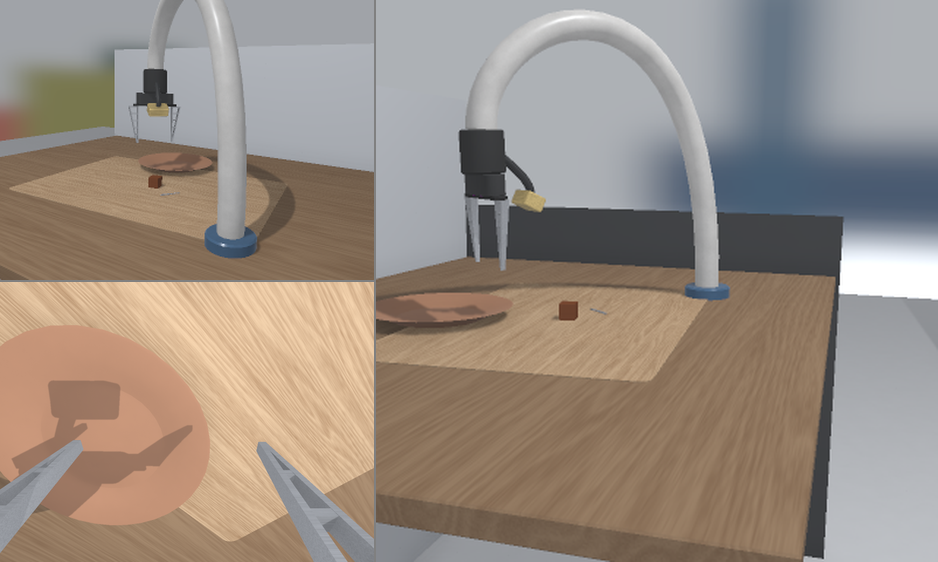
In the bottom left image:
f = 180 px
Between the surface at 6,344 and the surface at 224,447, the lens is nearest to the surface at 6,344.
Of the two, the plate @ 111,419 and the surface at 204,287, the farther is the plate @ 111,419.
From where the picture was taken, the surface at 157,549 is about 12in away.
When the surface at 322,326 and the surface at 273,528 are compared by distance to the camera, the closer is the surface at 322,326.
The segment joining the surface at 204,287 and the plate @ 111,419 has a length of 6in.
